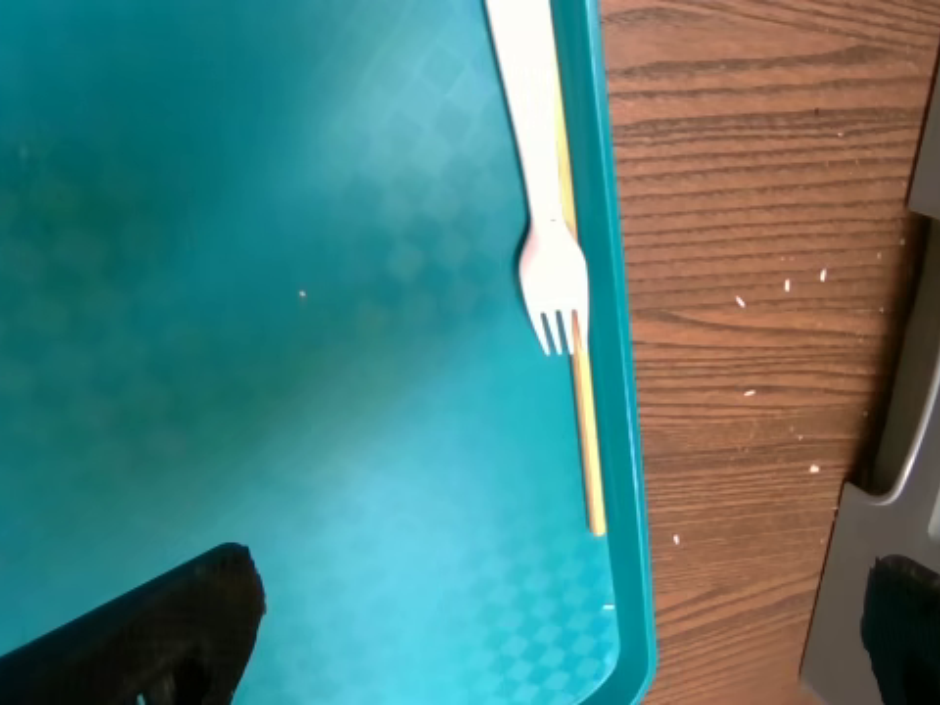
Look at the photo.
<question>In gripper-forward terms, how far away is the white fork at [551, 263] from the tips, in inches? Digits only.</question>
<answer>6.3</answer>
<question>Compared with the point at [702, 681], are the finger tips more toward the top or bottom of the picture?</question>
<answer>top</answer>
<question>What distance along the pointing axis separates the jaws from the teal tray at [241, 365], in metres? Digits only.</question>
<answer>0.131</answer>
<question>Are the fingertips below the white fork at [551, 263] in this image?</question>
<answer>yes</answer>
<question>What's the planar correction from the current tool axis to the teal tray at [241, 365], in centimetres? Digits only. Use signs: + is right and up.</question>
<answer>(-11.5, -3.2)</answer>
